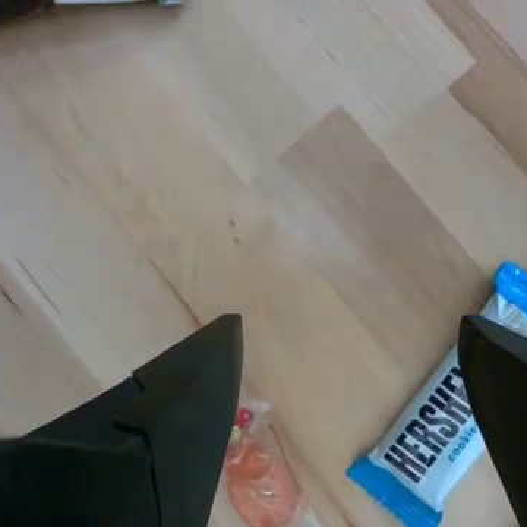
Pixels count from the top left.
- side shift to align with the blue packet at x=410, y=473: Right 2.0 centimetres.
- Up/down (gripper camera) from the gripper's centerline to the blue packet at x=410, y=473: Down.
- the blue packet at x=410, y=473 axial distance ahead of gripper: 2.7 centimetres.
